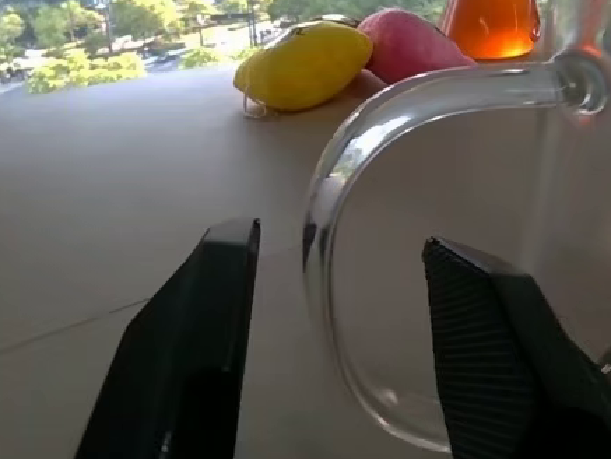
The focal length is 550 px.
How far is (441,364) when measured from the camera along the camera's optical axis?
3.49 inches

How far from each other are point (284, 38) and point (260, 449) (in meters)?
0.341

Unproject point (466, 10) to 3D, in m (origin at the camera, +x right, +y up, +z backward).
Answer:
(0.131, 0.179, -0.448)

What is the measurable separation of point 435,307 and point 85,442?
2.26 inches

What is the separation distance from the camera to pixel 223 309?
7.0cm

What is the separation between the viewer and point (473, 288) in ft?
0.274

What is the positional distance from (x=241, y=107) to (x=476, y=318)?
378 millimetres

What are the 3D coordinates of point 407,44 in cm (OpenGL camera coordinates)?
(7.3, 13.3, -39.4)

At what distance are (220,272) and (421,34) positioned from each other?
365mm

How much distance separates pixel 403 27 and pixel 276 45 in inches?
3.66

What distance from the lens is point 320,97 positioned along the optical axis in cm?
39.4

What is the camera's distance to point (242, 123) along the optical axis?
39.9cm

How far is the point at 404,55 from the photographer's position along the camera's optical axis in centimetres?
39.4

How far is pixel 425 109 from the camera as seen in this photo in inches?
4.02

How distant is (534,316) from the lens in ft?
0.244

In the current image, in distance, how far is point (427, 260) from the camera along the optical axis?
0.101 m

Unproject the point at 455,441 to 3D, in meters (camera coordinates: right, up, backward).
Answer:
(0.022, -0.031, -0.083)
